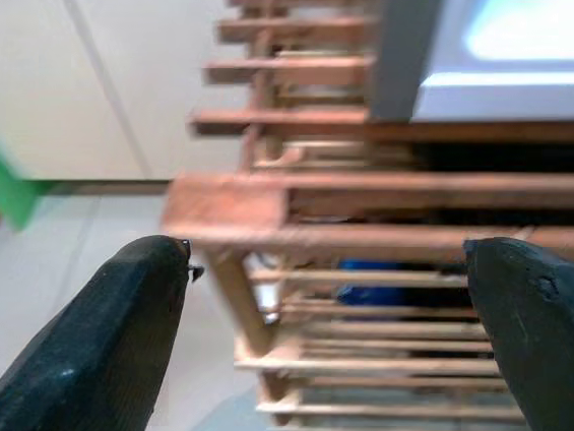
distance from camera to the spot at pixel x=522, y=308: 0.08 metres
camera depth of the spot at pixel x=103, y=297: 0.07 metres
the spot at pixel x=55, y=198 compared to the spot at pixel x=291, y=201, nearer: The spot at pixel x=291, y=201
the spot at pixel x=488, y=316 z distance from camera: 0.09 metres
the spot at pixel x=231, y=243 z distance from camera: 0.21 metres
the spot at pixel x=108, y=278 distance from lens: 0.07 metres
